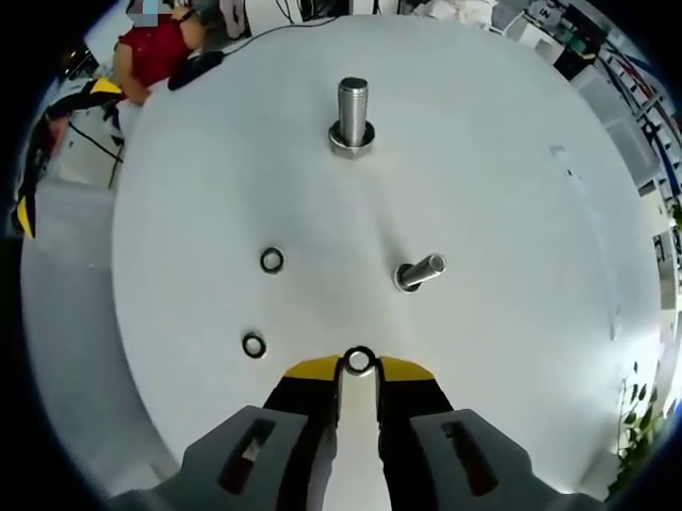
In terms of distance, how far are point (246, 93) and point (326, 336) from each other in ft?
0.919

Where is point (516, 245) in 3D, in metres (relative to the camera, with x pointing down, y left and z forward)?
(-0.013, -0.147, 0.160)

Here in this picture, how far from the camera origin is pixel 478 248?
15.9cm

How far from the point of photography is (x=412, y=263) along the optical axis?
156mm

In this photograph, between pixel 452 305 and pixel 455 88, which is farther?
pixel 455 88

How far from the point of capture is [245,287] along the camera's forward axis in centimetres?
15.3

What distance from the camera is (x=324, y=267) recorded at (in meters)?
0.156

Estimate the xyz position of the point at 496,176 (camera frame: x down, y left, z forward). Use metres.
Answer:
(-0.081, -0.140, 0.172)

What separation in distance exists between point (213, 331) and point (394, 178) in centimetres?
18.7

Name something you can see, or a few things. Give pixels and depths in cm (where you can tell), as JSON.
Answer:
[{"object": "small washer", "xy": [361, 361]}, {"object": "small upright bolt", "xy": [419, 273], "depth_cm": 11.1}, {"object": "large upright bolt", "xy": [351, 115], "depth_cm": 12.9}]

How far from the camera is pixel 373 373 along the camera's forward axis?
143 millimetres

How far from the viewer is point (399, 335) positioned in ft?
0.484

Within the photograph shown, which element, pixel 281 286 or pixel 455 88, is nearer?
pixel 281 286

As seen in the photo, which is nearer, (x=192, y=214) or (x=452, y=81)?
(x=192, y=214)

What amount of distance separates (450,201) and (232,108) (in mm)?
252

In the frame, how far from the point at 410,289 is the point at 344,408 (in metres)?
0.098

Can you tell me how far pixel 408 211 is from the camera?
0.538ft

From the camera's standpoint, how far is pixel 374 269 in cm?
15.6
